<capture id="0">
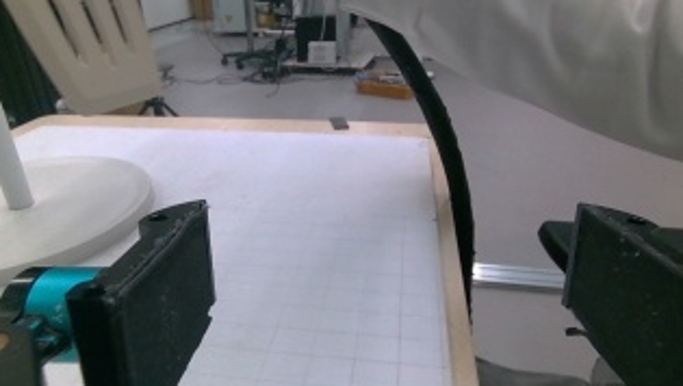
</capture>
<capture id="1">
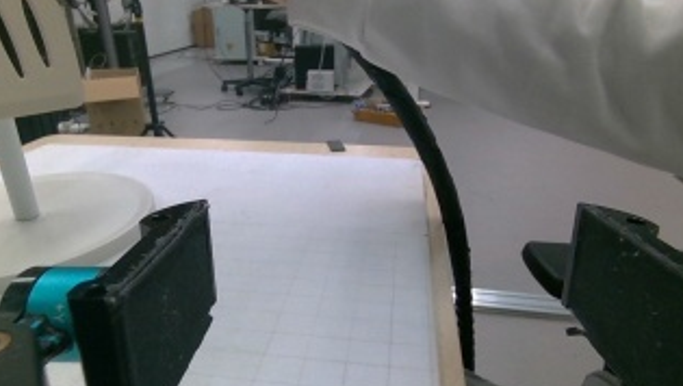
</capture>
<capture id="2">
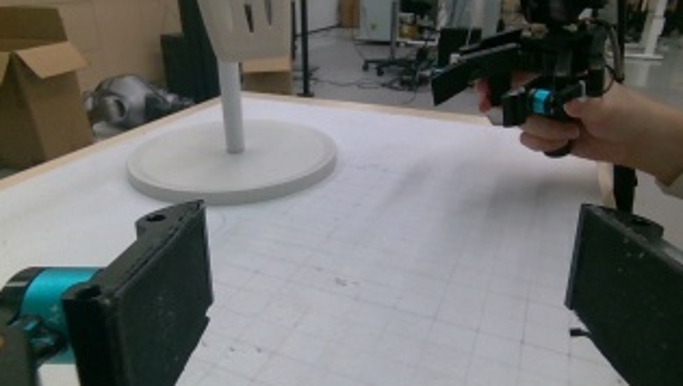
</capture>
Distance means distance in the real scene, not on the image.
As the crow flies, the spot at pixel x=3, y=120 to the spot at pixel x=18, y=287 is 238 centimeters.
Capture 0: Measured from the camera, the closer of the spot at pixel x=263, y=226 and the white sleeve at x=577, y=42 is the white sleeve at x=577, y=42.
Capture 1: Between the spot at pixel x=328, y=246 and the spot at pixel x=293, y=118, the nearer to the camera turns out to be the spot at pixel x=328, y=246.
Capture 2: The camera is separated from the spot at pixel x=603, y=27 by 35 centimeters.
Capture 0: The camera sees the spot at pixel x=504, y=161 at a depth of 221 centimeters.
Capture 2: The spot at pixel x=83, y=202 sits 40 centimeters from the camera.
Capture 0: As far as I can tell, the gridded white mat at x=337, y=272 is 33 centimeters from the camera.
